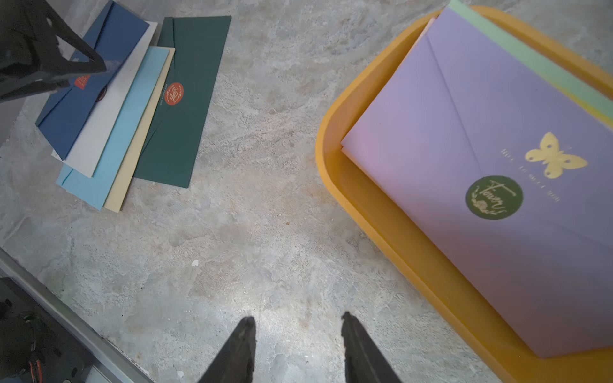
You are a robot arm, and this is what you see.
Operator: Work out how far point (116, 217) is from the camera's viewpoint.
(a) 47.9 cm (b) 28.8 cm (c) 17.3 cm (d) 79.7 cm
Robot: (b) 28.8 cm
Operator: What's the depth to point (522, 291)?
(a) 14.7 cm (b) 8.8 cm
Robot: (a) 14.7 cm
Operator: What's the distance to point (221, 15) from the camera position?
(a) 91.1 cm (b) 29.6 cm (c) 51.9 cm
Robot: (b) 29.6 cm
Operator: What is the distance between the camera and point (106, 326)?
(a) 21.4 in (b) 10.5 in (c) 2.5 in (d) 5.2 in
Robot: (b) 10.5 in
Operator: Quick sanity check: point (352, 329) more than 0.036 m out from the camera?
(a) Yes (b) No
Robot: (a) Yes
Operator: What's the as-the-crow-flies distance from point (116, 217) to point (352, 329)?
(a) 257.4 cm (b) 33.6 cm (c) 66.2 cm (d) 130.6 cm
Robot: (b) 33.6 cm
